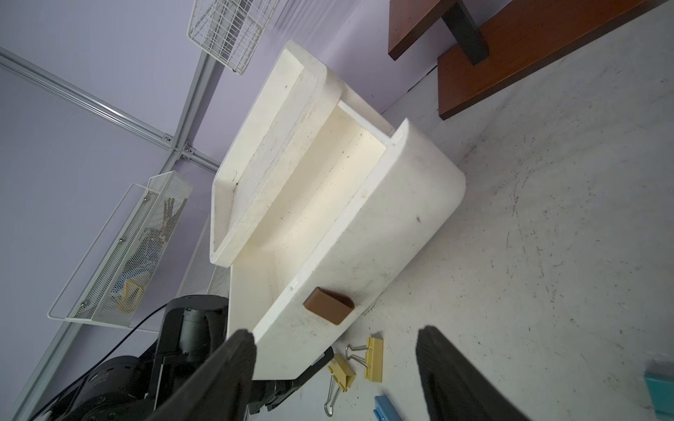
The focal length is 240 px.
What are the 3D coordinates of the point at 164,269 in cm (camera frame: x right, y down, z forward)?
(-43.5, 15.2, 60.9)

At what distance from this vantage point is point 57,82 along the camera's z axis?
1.918 feet

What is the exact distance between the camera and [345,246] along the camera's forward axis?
16.8 cm

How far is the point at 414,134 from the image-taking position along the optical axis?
14.8cm

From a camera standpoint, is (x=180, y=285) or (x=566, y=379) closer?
(x=566, y=379)

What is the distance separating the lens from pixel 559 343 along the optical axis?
21.8 centimetres

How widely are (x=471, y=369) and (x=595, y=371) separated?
0.764 feet

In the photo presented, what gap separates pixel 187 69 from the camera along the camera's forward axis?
542 millimetres

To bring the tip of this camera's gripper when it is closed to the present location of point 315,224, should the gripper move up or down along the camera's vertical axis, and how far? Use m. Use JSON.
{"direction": "up", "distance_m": 0.029}

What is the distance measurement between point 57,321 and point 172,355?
450mm

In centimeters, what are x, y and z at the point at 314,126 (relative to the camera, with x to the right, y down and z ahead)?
(-1.9, -7.3, 23.1)

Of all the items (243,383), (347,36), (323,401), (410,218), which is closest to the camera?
(243,383)

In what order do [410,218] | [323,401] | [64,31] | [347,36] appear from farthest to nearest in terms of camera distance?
1. [64,31]
2. [347,36]
3. [323,401]
4. [410,218]

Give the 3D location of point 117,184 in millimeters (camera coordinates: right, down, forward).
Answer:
(-565, -53, 617)

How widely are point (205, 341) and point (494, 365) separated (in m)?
0.31

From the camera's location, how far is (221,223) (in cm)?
34.2

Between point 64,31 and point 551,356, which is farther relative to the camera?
point 64,31

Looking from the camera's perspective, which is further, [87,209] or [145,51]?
[87,209]

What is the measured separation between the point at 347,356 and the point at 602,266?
34.6 cm

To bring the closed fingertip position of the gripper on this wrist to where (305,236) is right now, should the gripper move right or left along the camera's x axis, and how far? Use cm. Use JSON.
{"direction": "left", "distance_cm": 3.9}

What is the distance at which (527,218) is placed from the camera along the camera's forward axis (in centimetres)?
27.5

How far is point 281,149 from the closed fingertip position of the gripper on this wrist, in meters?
0.19

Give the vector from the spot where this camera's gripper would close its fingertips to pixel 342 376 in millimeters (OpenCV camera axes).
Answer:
(15, 201, 280)

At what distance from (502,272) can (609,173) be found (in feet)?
0.45

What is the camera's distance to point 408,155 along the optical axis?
0.15 meters

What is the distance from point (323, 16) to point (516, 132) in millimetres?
378

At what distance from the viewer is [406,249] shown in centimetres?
18.4
